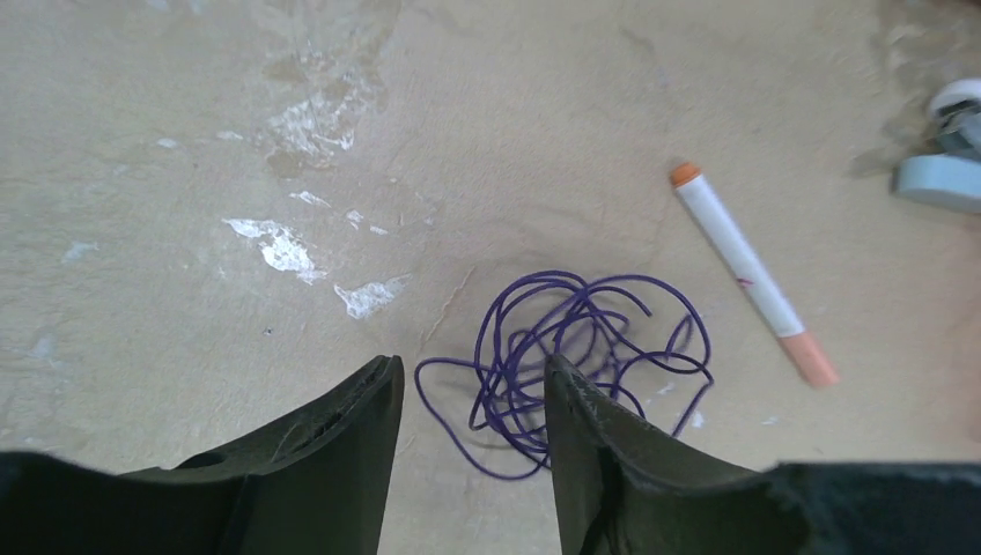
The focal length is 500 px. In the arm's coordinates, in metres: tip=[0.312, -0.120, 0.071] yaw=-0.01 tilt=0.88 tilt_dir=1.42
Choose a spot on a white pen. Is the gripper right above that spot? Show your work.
White pen: pixel (745, 272)
Spot straight below the gripper: (453, 347)
Offset right in the image ~ 0.129 m
Offset up in the image ~ 0.032 m
Image right, in the arm's axes = (cos(yaw), sin(yaw)) = (cos(-0.01), sin(-0.01)) = (1.000, -0.010)
Image up, in the arm's axes = (-sin(yaw), cos(yaw)) = (0.010, 1.000)
Move = offset right * image right + offset up * image up = 0.129 * (1.000, -0.010) + 0.032 * (0.010, 1.000) = (0.129, 0.031) m
Target = tip + move = (0.312, -0.120) + (0.129, 0.031) = (0.441, -0.089) m
Distance to move = sqrt(0.129**2 + 0.031**2) = 0.133 m
Lined up (within 0.02 m)? 0.133 >= 0.02, so no
